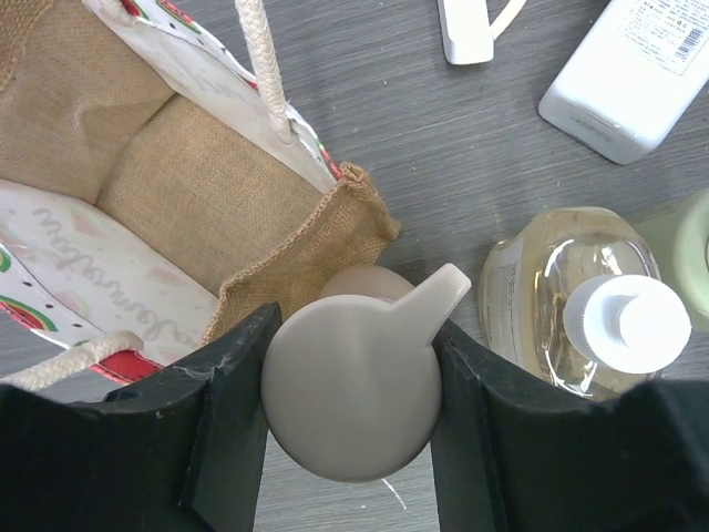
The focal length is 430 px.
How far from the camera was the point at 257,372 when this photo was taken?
0.113m

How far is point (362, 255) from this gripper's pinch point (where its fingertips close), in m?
0.165

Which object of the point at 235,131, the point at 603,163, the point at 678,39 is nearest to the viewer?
the point at 678,39

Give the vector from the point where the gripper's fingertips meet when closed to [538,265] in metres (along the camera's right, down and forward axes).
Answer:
(0.075, -0.018, 0.022)

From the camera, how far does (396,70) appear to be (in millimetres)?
327

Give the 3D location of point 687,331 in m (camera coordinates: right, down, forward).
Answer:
(0.096, 0.018, 0.124)

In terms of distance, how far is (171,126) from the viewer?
35.0cm

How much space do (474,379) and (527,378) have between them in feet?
0.036

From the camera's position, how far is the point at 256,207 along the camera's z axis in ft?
1.108

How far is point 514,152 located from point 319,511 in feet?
0.980

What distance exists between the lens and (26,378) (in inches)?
6.54

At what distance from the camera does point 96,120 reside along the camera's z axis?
306 millimetres

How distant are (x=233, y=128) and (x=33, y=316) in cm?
20.1

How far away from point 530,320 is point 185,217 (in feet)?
0.904

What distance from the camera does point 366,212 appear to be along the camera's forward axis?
0.232 metres

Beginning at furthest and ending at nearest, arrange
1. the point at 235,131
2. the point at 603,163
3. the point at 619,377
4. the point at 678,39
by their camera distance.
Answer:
the point at 235,131
the point at 603,163
the point at 678,39
the point at 619,377

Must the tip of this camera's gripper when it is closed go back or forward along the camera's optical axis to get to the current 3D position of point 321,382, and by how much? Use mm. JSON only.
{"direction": "back", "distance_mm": 39}

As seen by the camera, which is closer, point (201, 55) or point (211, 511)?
point (211, 511)

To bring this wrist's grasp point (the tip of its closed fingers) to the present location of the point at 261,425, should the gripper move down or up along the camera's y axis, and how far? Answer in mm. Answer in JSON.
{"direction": "down", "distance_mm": 26}

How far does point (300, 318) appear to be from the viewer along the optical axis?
4.43 inches

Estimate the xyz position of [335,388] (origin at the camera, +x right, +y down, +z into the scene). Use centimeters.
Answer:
(-0.5, 3.0, 11.0)

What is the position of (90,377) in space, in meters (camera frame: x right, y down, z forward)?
(-0.216, 0.089, 0.352)

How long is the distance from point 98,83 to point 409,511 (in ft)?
1.201

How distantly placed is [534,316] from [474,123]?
194 millimetres

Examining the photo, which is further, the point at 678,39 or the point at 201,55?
the point at 678,39

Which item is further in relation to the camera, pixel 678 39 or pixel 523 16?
pixel 523 16

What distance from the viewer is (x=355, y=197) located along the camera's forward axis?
194mm
